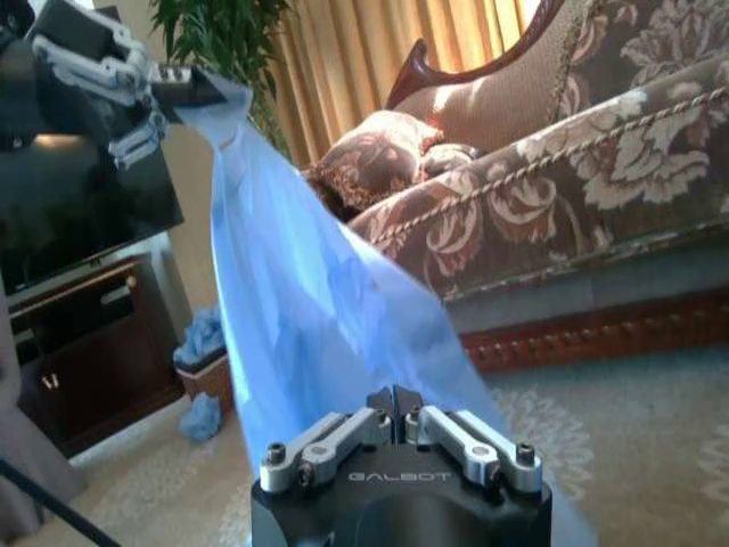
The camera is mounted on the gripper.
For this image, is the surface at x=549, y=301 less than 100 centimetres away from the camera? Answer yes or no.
Yes.

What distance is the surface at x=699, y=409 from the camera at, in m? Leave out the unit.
0.711

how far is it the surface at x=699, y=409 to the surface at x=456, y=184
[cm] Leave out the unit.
58.0

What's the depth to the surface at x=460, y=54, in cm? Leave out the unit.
228.0

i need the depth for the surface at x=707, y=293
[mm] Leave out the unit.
731

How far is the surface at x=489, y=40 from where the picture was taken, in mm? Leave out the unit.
2171

